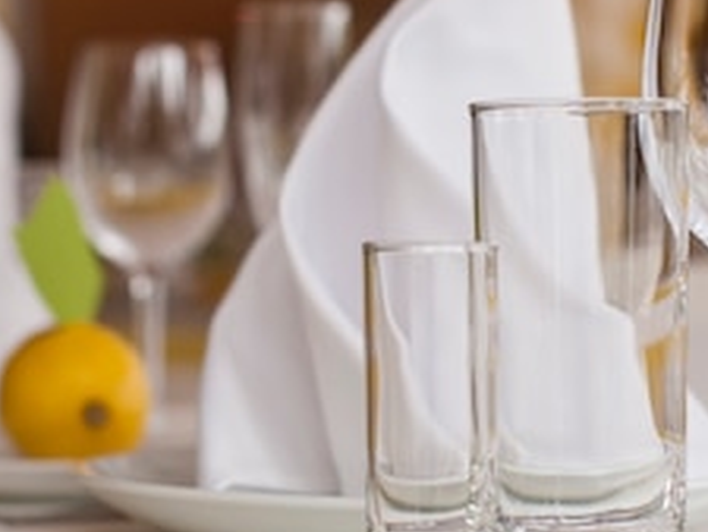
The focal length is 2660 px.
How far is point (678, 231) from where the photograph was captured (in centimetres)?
101

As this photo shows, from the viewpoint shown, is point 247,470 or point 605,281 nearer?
point 605,281

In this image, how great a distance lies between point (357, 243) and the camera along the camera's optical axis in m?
1.29

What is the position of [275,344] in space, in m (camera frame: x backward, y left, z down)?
(-1.30, 0.04, 0.04)

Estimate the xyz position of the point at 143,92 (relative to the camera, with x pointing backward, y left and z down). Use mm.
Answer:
(-1776, 141, -116)

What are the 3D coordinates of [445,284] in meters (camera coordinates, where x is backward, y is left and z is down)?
(-0.99, -0.03, 0.01)

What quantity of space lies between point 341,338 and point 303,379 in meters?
0.06

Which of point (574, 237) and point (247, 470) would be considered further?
point (247, 470)

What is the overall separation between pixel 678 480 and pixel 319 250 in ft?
1.12

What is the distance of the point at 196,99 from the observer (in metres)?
1.79

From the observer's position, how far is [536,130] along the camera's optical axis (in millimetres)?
999

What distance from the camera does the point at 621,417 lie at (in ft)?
3.20

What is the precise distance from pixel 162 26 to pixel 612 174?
11253 millimetres

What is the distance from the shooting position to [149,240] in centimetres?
178

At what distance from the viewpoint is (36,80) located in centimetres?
1202

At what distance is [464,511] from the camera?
0.99 meters

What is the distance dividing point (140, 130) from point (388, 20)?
1.66 ft

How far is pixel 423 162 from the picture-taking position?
1.23m

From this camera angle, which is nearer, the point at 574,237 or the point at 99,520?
the point at 574,237

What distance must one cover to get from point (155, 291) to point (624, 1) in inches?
58.3

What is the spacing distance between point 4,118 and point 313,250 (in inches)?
35.8
